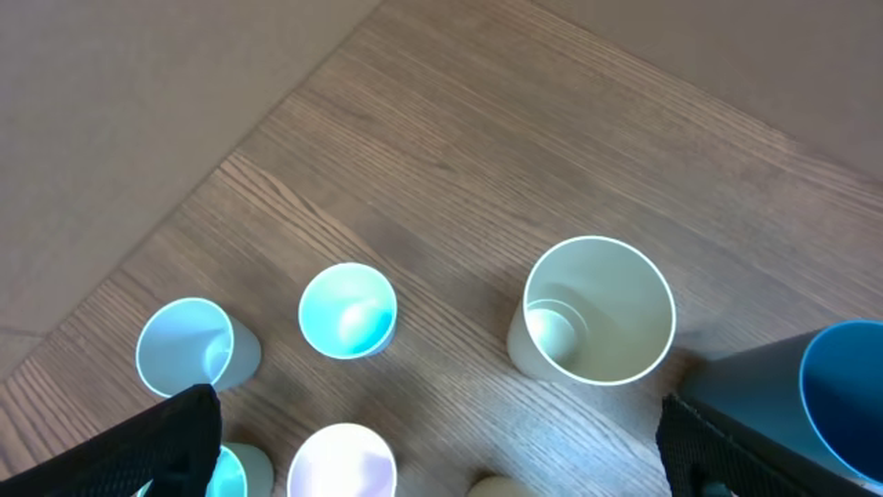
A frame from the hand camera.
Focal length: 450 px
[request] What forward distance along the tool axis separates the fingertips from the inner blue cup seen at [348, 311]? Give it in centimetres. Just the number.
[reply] 28.5
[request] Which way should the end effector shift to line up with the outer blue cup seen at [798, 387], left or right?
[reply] right
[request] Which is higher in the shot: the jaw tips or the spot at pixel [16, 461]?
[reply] the jaw tips
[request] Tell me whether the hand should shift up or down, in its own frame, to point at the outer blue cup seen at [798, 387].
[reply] down
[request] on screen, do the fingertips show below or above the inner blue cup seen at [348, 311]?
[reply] below
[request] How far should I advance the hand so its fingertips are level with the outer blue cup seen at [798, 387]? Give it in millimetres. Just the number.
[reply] 126
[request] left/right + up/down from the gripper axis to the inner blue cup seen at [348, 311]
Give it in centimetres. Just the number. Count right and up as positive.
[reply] -9.0, -16.7
